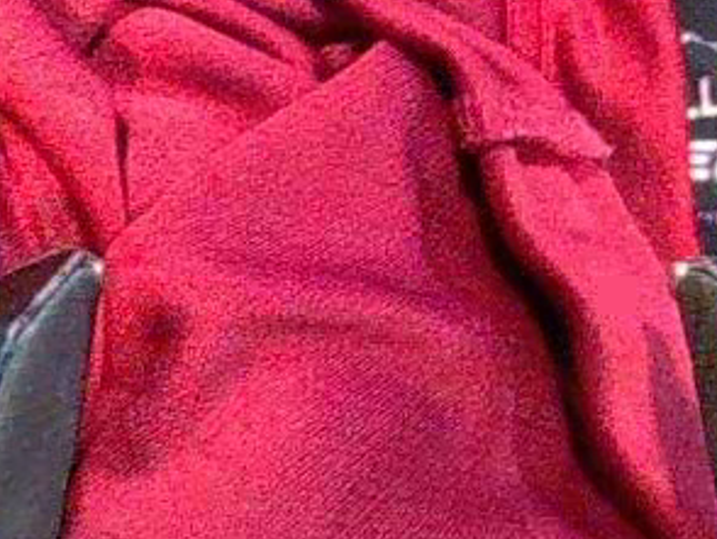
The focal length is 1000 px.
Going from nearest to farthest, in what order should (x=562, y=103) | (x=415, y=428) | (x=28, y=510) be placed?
(x=28, y=510)
(x=415, y=428)
(x=562, y=103)

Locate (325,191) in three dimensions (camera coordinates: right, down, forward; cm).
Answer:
(-0.4, -1.0, 12.5)

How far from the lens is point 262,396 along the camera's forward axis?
0.345 ft

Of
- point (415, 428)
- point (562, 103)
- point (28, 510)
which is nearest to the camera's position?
point (28, 510)

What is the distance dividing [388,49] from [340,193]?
0.099 ft

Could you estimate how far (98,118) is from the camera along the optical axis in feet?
0.41

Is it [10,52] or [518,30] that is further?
[518,30]

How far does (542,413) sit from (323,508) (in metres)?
0.03

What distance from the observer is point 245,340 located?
10.8cm

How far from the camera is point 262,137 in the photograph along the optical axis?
0.412 ft

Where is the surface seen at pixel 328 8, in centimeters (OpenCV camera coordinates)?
(-0.5, -4.0, 15.1)

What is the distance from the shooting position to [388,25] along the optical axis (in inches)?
5.77

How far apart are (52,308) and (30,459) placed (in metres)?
0.01

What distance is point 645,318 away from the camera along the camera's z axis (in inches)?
5.09

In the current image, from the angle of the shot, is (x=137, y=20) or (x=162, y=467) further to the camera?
(x=137, y=20)

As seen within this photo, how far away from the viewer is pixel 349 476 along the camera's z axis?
102mm

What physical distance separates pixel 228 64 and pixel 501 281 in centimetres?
4.7

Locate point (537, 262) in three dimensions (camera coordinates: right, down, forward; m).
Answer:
(0.023, -0.001, 0.130)

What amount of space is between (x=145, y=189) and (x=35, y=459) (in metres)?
0.05

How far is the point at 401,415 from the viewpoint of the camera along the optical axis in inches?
4.32

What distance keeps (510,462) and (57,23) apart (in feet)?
0.27

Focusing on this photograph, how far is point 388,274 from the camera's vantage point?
122 millimetres

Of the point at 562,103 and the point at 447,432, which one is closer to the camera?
the point at 447,432
